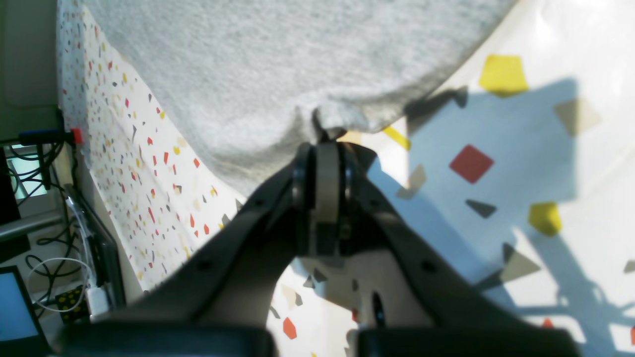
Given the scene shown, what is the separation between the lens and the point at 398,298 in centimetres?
6.6

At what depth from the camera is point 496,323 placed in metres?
0.050

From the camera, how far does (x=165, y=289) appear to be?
2.20 inches

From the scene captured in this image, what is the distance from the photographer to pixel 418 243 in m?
0.070

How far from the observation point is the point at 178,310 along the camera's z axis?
0.051 meters
